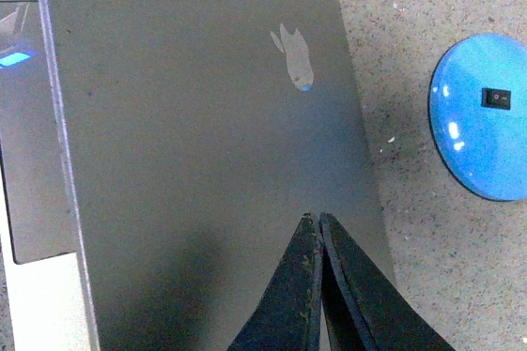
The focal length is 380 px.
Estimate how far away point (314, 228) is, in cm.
8.9
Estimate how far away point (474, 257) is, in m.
0.29
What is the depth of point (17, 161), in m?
0.19
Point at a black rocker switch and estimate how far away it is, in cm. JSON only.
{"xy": [496, 98], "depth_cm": 27.1}
